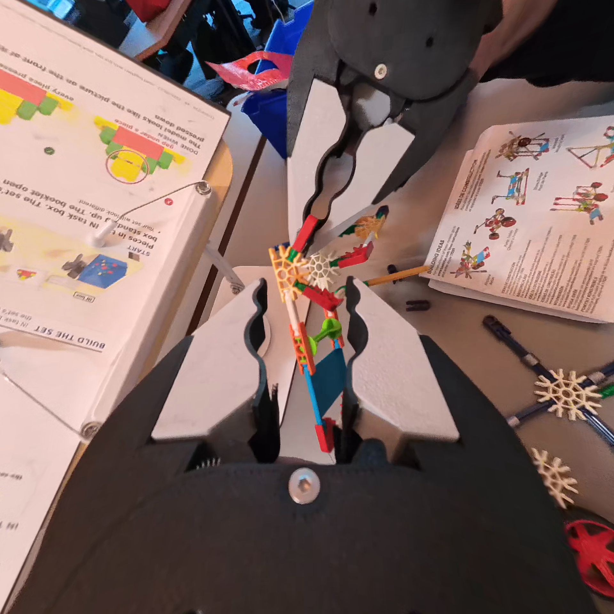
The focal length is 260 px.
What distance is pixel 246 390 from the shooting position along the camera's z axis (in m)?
0.07

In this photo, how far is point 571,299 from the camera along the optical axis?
213mm

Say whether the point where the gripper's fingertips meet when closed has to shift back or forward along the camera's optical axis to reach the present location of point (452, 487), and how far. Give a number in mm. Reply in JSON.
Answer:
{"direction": "back", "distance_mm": 99}

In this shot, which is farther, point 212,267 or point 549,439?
point 212,267

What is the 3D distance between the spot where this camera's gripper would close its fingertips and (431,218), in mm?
233

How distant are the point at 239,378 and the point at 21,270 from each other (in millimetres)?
214

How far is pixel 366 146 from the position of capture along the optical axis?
0.486 feet

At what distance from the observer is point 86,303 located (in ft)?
0.62

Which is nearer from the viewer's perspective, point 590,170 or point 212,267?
point 590,170

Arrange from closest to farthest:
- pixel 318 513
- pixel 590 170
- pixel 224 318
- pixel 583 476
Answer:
pixel 318 513
pixel 224 318
pixel 583 476
pixel 590 170

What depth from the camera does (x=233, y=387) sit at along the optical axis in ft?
0.24

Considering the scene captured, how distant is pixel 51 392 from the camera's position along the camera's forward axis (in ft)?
0.58

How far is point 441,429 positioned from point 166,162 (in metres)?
0.27

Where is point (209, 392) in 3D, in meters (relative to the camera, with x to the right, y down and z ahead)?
(-0.027, 0.024, 0.072)

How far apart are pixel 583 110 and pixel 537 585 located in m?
0.43

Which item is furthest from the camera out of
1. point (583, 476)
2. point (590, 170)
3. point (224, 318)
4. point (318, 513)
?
point (590, 170)

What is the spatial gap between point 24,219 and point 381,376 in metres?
0.26

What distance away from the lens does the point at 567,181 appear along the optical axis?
0.779ft

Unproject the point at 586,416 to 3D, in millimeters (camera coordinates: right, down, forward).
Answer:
(211, 83, 194)

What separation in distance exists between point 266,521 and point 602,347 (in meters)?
0.29

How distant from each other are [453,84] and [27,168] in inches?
11.25

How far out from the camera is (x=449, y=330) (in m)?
0.26

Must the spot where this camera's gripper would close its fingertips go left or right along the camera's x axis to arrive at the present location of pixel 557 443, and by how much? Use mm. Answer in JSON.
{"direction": "right", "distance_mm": 193}

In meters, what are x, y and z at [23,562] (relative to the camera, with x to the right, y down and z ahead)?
(-0.176, 0.158, 0.159)

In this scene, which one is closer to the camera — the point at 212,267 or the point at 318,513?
the point at 318,513

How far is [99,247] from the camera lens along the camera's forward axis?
0.20 metres

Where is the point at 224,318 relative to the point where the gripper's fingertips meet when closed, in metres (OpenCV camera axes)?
(-0.032, 0.020, -0.051)
